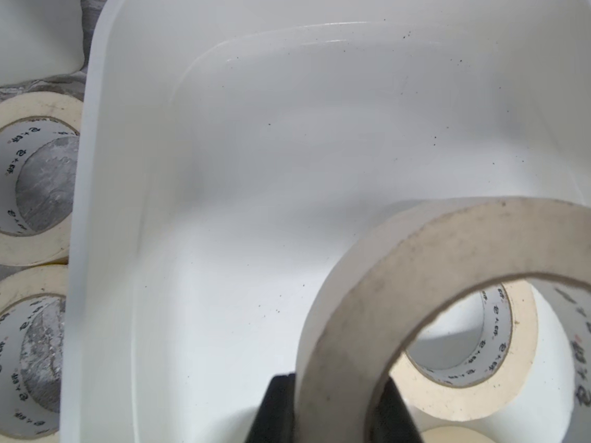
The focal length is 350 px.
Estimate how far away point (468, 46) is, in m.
0.31
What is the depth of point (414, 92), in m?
0.30
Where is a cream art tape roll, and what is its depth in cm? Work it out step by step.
Location: (31, 120)
Edge pixels: (1, 264), (16, 96)
Size in the image = √((16 - 1)² + (264 - 96)²) = 169 px
Physical size ≈ 11.2 cm
Depth = focal length · physical size / size in the image = 350 · 11.2 / 169 = 23.2 cm
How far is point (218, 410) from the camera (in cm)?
25.0
